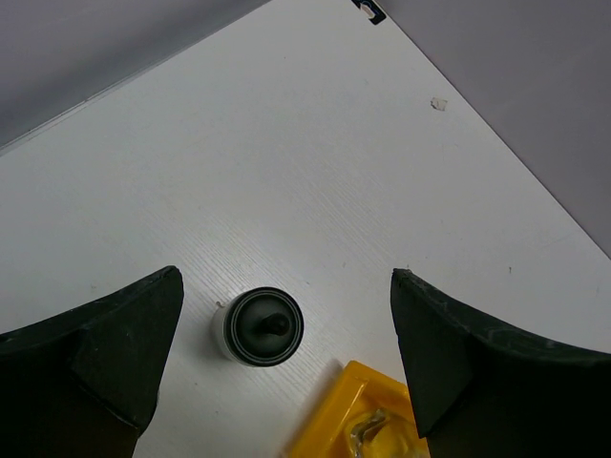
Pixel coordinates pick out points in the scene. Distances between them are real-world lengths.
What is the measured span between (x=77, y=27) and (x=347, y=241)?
36.1 cm

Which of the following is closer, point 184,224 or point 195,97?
point 184,224

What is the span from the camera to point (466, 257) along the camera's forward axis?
0.510 m

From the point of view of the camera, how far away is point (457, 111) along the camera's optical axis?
0.578 meters

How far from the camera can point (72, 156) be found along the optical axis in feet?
1.252

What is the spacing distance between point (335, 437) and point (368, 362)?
9.9cm

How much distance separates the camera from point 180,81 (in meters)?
0.442

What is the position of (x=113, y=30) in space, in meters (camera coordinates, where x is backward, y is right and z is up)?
(-0.399, -0.199, 0.218)

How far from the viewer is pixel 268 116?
468 millimetres

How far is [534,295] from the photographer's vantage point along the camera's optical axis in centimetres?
53.1

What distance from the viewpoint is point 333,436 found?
349 millimetres

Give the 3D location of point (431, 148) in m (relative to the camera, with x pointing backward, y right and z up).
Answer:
(-0.540, 0.193, 0.122)

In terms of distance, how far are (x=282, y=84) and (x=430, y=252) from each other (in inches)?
11.53

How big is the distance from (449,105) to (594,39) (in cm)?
18.1

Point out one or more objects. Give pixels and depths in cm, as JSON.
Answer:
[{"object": "black-lidded shaker", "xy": [263, 326], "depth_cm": 28.7}]

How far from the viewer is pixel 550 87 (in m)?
0.501

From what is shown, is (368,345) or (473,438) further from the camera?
(368,345)

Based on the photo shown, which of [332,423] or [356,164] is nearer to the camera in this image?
[332,423]
